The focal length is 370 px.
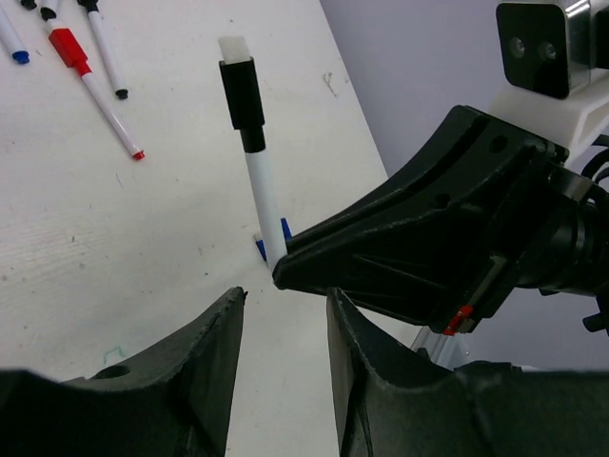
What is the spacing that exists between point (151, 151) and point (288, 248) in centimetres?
19.9

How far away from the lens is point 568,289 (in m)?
0.201

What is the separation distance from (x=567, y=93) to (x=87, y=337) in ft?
0.967

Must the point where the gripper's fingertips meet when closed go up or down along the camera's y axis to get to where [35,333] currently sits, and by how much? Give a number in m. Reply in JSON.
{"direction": "down", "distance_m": 0.036}

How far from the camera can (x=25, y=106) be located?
0.244 meters

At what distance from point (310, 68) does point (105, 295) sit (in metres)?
0.459

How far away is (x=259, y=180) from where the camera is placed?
0.485ft

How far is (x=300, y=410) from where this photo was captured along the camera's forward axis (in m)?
0.367

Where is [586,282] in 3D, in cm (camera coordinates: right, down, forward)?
(14.7, 2.7, 19.5)

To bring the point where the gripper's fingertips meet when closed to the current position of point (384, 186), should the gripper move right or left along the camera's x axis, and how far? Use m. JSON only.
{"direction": "right", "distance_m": 0.045}

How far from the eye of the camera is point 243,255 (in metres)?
0.362

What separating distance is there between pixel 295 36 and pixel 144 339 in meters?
0.486

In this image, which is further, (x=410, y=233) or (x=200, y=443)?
(x=410, y=233)

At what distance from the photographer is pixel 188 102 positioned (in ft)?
1.178

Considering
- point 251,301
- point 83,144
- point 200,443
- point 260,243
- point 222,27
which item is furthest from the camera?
point 222,27

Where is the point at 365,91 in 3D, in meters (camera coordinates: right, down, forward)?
(0.109, -0.272, 0.723)

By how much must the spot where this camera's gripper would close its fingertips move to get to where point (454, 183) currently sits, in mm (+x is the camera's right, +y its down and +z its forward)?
(70, -45, 11)

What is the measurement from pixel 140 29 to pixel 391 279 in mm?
325

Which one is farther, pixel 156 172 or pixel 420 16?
pixel 420 16

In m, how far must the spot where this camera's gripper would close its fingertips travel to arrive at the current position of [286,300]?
0.252

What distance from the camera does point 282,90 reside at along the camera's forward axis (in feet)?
1.615

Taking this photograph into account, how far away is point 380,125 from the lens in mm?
727

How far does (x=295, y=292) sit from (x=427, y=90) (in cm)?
46.9

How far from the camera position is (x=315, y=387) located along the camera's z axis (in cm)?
39.4

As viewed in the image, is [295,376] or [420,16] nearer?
[295,376]

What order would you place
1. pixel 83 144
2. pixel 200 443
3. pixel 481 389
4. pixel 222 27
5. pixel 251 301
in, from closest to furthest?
pixel 481 389 → pixel 200 443 → pixel 83 144 → pixel 251 301 → pixel 222 27

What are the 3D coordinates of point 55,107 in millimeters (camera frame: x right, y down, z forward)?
(-180, -88, 260)
